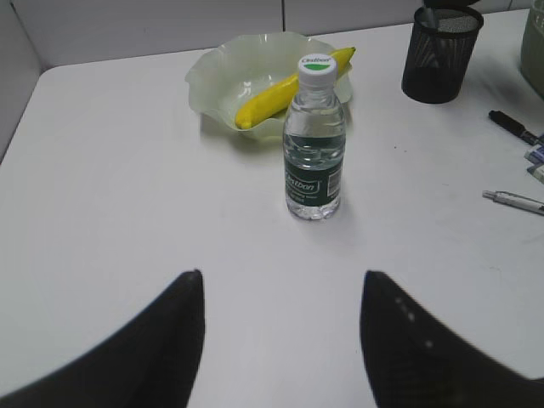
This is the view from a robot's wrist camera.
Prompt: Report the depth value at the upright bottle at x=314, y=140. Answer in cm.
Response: 35.9

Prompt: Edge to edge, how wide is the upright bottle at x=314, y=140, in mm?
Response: 55

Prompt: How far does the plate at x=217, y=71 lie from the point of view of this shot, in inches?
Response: 23.1

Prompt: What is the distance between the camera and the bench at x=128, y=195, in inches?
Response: 18.8

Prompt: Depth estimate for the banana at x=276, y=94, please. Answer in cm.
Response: 53.7

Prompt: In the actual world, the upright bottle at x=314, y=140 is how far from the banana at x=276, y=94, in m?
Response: 0.198

